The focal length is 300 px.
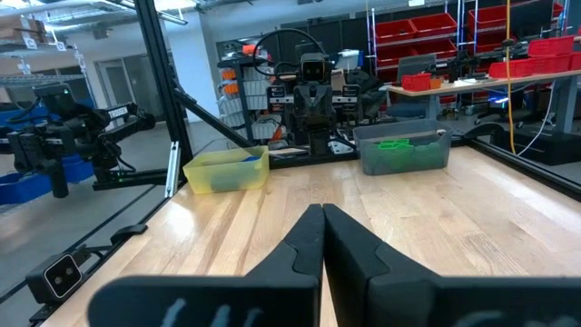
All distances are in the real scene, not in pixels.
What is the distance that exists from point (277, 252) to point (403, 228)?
395 millimetres

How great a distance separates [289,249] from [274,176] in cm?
63.8

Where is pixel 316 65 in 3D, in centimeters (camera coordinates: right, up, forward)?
(4.9, 19.4, 56.8)

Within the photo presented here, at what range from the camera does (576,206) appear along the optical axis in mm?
408

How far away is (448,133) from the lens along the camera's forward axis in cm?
58.1

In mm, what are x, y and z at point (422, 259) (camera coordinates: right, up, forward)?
(159, -112, 353)

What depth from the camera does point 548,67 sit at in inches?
82.14

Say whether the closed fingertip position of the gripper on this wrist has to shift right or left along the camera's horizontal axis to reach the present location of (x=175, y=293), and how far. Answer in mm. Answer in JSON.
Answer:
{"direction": "left", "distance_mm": 25}

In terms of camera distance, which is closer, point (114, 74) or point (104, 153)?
point (104, 153)

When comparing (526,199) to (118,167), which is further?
(118,167)

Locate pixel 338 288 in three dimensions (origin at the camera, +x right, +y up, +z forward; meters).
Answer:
(0.013, -0.034, 0.080)

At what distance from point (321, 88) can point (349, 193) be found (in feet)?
0.671

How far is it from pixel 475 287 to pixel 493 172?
2.073ft

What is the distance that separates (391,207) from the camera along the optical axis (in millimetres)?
483

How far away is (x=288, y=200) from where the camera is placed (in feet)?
1.862

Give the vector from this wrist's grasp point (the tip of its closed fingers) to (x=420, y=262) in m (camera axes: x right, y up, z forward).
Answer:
(0.144, -0.096, 0.239)

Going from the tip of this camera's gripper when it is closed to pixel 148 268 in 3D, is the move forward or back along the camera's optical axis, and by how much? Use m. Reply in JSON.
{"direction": "forward", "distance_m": 0.307}

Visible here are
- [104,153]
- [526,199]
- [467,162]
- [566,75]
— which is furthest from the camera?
[566,75]

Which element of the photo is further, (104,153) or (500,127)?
(104,153)

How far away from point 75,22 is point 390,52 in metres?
4.133

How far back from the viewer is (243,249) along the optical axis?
430mm

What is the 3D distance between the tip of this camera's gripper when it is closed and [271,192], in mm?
513

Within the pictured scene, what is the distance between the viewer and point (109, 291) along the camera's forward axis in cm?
3.6

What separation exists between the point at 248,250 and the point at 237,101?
2682 mm

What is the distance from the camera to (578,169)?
2188 mm

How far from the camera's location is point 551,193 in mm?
451

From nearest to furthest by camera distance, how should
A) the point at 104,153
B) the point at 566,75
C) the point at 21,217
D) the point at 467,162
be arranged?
the point at 467,162
the point at 104,153
the point at 566,75
the point at 21,217
